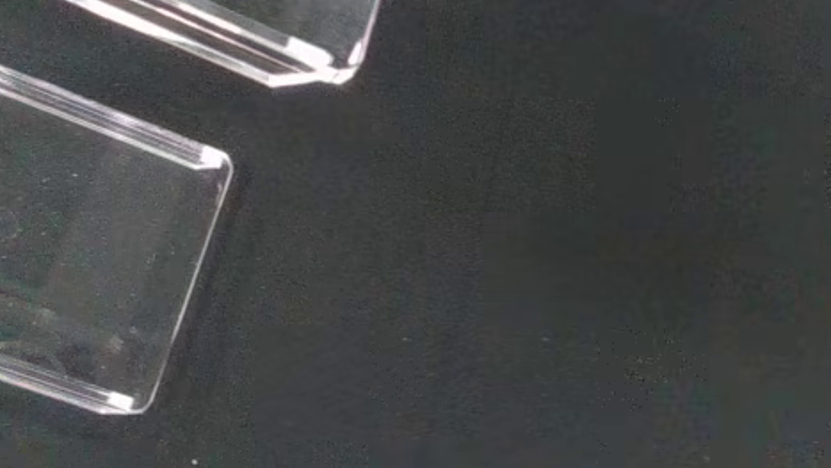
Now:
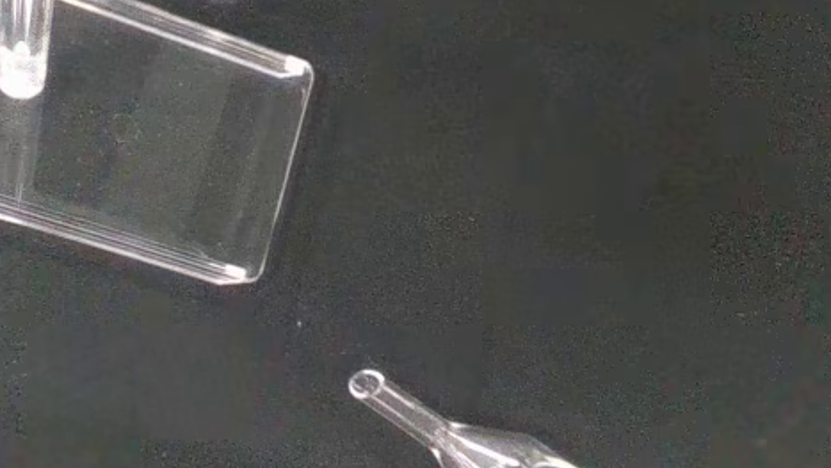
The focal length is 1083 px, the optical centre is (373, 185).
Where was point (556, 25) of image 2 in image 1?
[512, 121]
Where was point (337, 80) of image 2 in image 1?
[261, 174]
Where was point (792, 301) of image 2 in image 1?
[761, 446]
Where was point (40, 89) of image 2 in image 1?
out of view
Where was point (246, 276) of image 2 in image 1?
[132, 406]
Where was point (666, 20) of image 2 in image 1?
[634, 120]
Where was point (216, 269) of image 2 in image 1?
[97, 397]
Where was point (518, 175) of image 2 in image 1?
[461, 291]
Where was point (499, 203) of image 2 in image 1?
[436, 323]
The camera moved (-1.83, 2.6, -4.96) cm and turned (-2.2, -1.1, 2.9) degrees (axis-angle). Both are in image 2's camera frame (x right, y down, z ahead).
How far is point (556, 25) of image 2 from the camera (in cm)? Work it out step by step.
Match in image 1: (512, 121)
Lens distortion: small
Without the rotation = (512, 121) rotated by (2.2, 1.1, -2.9) degrees = (529, 71)
Shift in y = 71 - 25 = 46 px
Pixels from centre = 71 - 185 = -114 px
Depth = (focal length * move down - pixels from centre * move ahead) / shift = (1083 * 2.6 - (-114) * (-4.96)) / 46 = (2815.8 - 565.44) / 46 = 2250.36 / 46 = 48.9 cm
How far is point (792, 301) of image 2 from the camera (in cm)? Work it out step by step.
Match in image 1: (761, 446)
Lens distortion: small
Without the rotation = (761, 446) rotated by (2.2, 1.1, -2.9) degrees = (793, 384)
Shift in y = 384 - 301 = 83 px
Pixels from centre = 384 - 185 = 199 px
Depth = (focal length * move down - pixels from centre * move ahead) / shift = (1083 * 2.6 - 199 * (-4.96)) / 83 = (2815.8 - (-987.04)) / 83 = 3802.84 / 83 = 45.8 cm
